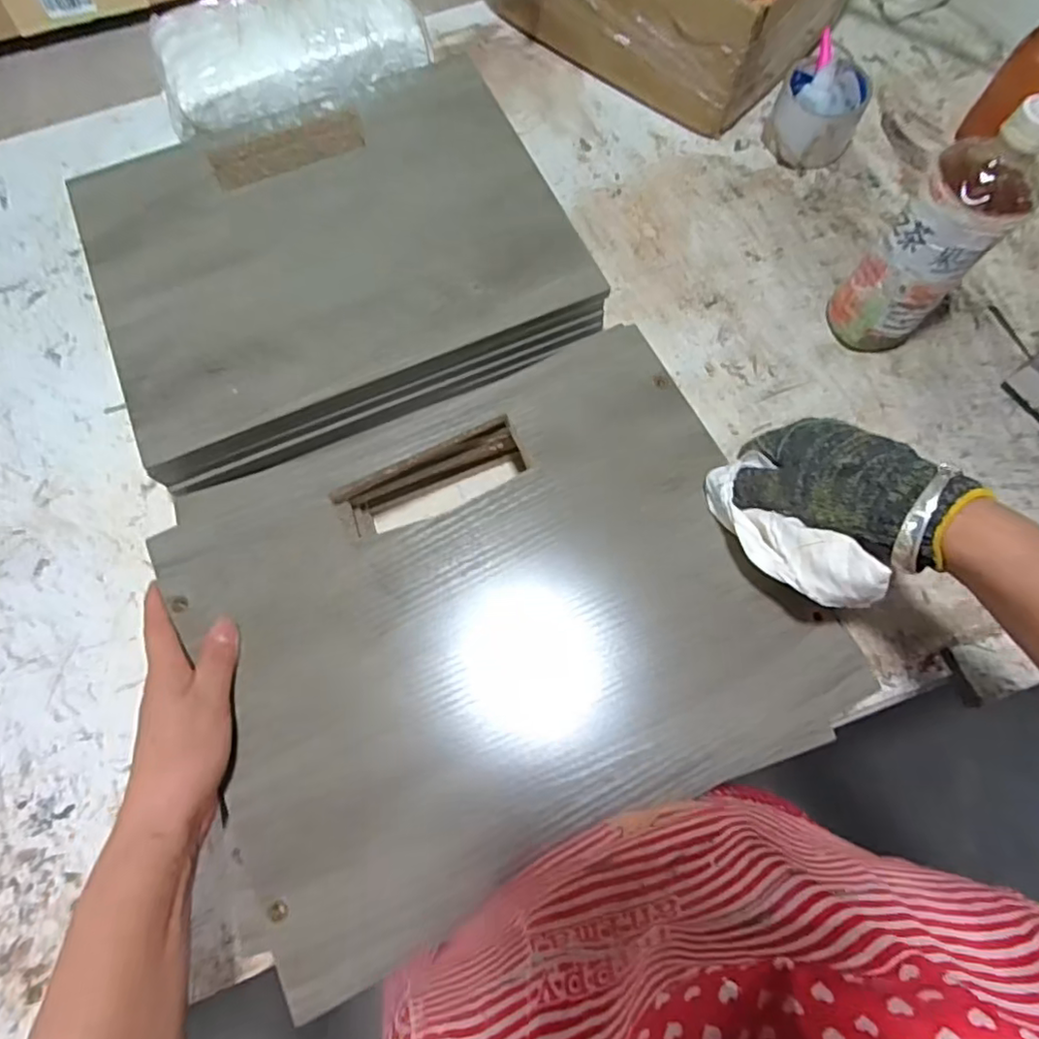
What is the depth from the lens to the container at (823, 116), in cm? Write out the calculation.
Edge pixels: (845, 53), (790, 168)
Physical span across the line of sight ≈ 12.8 cm
Span in the image = √((845 − 790)² + (168 − 53)²) = 127 px
Focal length ≈ 600 px
Distance = focal length × physical span ÷ span in the image = 600 × 12.8 ÷ 127 = 60.5 cm
